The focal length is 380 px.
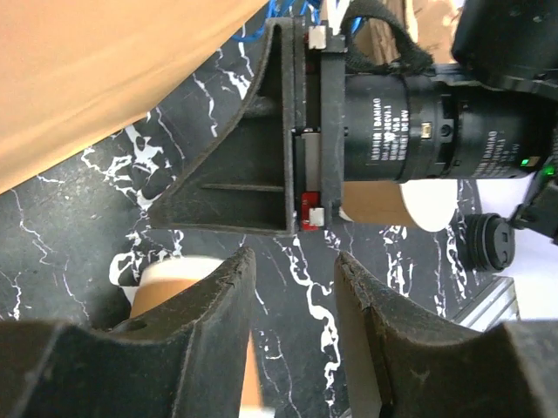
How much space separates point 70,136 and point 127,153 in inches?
1.41

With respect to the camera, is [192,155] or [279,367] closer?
[192,155]

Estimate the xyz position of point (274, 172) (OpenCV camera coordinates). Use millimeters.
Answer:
(-2, -17, 182)

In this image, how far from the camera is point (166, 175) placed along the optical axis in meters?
0.271

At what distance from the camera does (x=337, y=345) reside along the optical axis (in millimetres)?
361

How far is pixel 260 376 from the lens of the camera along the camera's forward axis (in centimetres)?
30.4

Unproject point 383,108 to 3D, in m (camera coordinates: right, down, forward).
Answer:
(0.049, -0.047, 0.173)

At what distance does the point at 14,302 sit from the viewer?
0.693 ft

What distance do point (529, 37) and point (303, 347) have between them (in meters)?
0.282

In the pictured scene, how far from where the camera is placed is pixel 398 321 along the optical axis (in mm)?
77

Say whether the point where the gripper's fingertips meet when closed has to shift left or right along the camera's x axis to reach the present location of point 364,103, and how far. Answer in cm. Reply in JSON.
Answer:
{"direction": "right", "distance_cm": 3.4}

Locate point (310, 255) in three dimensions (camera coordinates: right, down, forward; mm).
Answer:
(30, 43, 349)

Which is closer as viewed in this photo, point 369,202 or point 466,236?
point 369,202

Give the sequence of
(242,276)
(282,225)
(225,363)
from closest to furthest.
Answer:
(225,363) < (242,276) < (282,225)

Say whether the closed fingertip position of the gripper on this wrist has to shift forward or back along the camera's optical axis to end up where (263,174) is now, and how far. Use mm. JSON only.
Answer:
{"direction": "forward", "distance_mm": 34}

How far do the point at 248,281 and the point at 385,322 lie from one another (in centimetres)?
6.3

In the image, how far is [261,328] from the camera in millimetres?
308

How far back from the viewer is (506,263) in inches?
20.89

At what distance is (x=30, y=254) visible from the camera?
0.218m

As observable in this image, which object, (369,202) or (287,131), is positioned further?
(369,202)

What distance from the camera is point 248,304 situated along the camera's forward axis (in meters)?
0.132

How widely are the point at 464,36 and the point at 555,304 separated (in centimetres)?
61.2

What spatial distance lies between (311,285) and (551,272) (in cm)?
46.8

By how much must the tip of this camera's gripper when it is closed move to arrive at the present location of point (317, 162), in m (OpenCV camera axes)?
(0.012, -0.041, 0.025)

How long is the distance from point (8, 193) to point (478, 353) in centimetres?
24.6

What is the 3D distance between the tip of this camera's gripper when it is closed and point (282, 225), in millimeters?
38

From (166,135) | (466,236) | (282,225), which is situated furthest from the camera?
(466,236)
